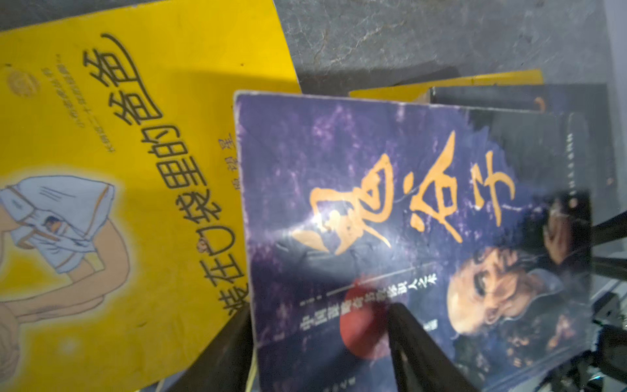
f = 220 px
Give the fingertip-relative position of the yellow cartoon cover near (x=122, y=267), gripper frame. (Unit: centimeters)
8.3 centimeters to the left; 1.8 centimeters up; 1.1 centimeters forward.
